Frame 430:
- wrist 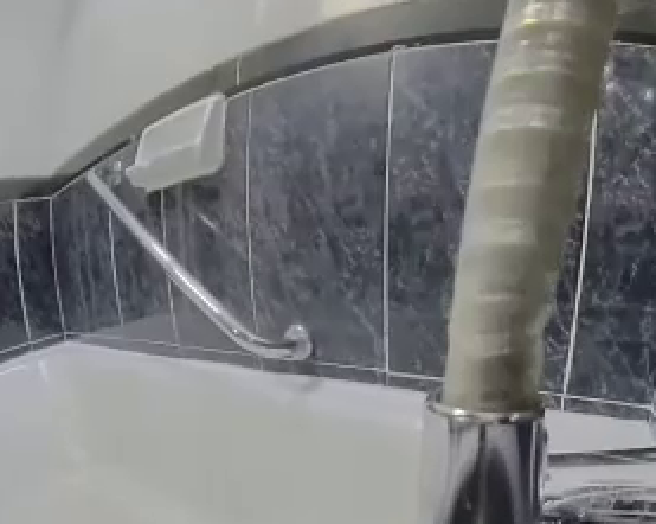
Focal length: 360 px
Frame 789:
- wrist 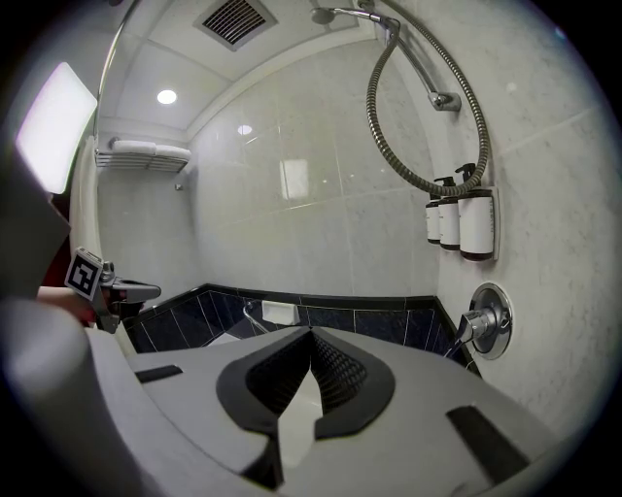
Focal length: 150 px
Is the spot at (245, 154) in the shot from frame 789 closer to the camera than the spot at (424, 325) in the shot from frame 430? no
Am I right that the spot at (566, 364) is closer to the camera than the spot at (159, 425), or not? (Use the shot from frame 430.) yes
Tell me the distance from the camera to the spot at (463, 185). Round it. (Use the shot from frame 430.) 40 centimeters
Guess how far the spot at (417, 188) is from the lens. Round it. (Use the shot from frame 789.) 41 centimeters
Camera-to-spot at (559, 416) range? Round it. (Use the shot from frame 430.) 32 centimeters
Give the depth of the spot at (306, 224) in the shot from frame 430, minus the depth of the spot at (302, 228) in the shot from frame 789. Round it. -8 centimeters
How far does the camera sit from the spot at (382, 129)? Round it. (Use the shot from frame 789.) 40 centimeters
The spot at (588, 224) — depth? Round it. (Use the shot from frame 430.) 32 centimeters
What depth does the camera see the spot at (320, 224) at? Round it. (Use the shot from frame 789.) 58 centimeters
